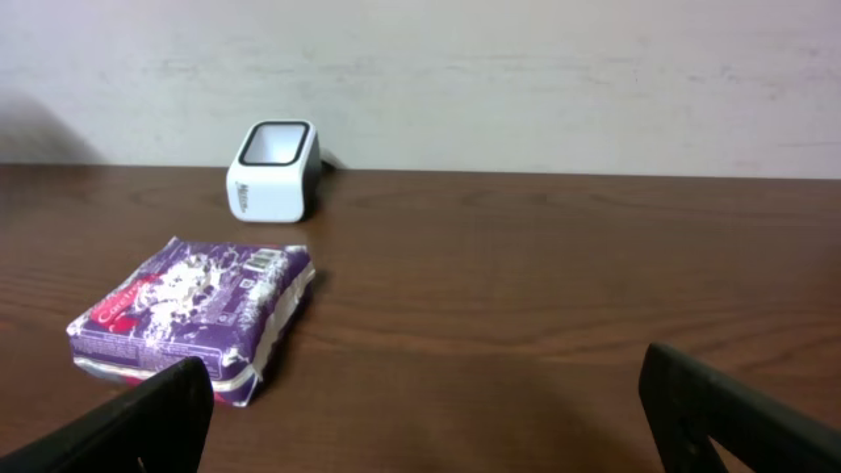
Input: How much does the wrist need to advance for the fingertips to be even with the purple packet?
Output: 167 millimeters
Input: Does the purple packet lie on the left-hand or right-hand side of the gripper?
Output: Left
